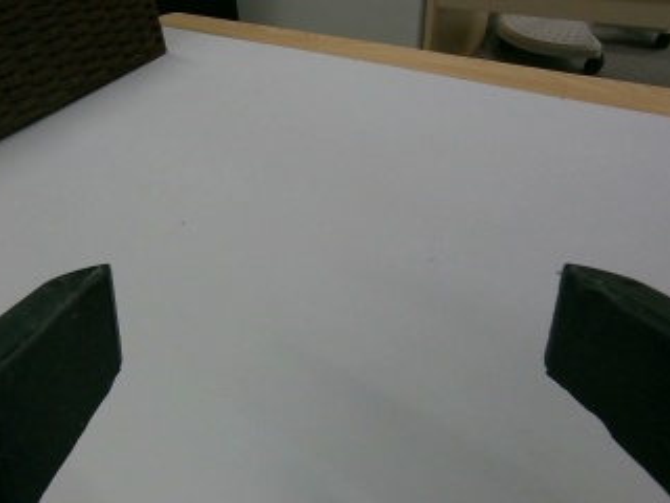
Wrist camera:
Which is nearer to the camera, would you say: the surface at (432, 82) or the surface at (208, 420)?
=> surface at (208, 420)
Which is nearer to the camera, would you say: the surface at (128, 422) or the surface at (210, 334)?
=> surface at (128, 422)
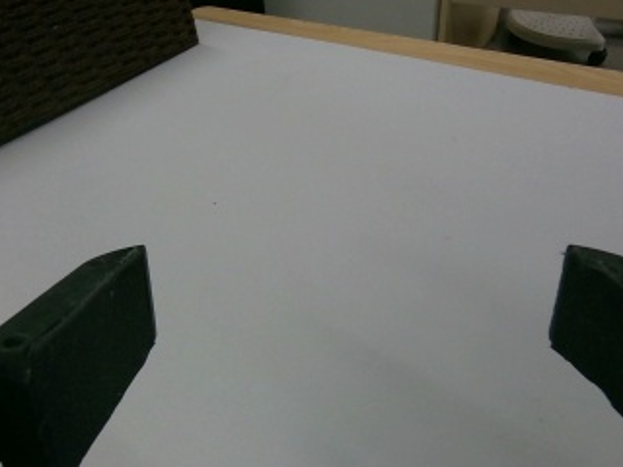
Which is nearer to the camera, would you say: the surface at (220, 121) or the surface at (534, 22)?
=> surface at (220, 121)
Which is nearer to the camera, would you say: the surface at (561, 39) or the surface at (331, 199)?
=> surface at (331, 199)
